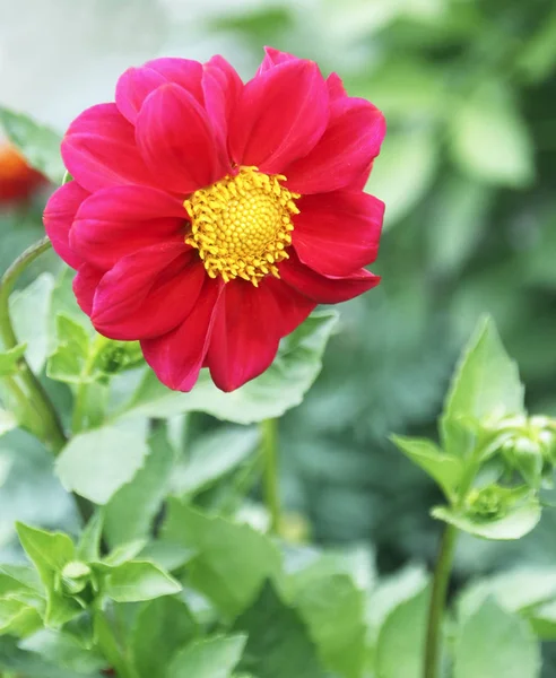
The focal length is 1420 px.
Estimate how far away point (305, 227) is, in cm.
32.2
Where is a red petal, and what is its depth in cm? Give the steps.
Pixel: (279, 116)
Edge pixels: (244, 164), (315, 64)
Apparent size = √((315 − 244)² + (164 − 64)²) = 123 px
True size ≈ 2.7 cm
Depth = focal length × true size ÷ apparent size = 1420 × 2.7 ÷ 123 = 31.2 cm
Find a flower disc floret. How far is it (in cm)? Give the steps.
Pixel: (242, 225)
Edge pixels: (210, 276), (278, 174)
Apparent size = √((278 − 210)² + (276 − 174)²) = 123 px
True size ≈ 2.7 cm
Depth = focal length × true size ÷ apparent size = 1420 × 2.7 ÷ 123 = 31.2 cm
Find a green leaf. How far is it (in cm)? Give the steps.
Pixel: (254, 392)
Edge pixels: (121, 413), (324, 347)
Apparent size = √((324 − 121)² + (413 − 347)²) = 213 px
True size ≈ 5.3 cm
Depth = focal length × true size ÷ apparent size = 1420 × 5.3 ÷ 213 = 35.3 cm
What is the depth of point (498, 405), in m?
0.365
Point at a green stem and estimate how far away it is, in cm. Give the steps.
Pixel: (271, 471)
Edge pixels: (268, 419), (274, 533)
Apparent size = √((274 − 268)² + (533 − 419)²) = 114 px
True size ≈ 3.5 cm
Depth = focal length × true size ÷ apparent size = 1420 × 3.5 ÷ 114 = 43.6 cm
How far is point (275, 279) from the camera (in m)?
0.327
